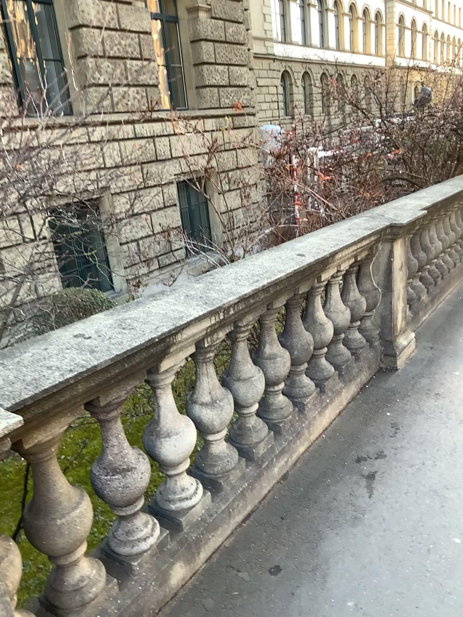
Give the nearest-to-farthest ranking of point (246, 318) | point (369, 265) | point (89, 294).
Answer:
point (89, 294) → point (246, 318) → point (369, 265)

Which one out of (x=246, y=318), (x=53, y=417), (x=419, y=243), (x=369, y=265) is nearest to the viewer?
(x=53, y=417)

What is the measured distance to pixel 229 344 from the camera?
218 centimetres

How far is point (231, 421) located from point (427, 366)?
5.96 ft

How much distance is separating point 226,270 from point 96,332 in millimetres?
807

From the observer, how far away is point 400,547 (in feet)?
6.66

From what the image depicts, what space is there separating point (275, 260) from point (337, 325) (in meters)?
0.95

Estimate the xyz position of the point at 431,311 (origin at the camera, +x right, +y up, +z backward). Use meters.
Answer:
(1.78, -0.08, -4.50)

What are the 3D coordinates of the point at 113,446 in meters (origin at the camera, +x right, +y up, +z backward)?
(-0.39, -0.47, -1.68)

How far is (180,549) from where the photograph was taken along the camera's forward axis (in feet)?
6.32

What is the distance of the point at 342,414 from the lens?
3.05 m

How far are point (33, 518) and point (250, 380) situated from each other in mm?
1136

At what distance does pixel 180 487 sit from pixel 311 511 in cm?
64

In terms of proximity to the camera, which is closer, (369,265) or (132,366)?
(132,366)

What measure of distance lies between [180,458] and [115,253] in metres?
0.89

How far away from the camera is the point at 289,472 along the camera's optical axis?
100 inches

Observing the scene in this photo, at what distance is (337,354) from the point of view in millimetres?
3111

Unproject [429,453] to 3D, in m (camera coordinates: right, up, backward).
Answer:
(1.01, -0.77, -2.60)

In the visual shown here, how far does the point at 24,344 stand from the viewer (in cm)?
150

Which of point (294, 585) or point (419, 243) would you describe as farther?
point (419, 243)

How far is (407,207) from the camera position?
357 cm

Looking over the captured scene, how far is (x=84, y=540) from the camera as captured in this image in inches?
62.3

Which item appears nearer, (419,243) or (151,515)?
(151,515)
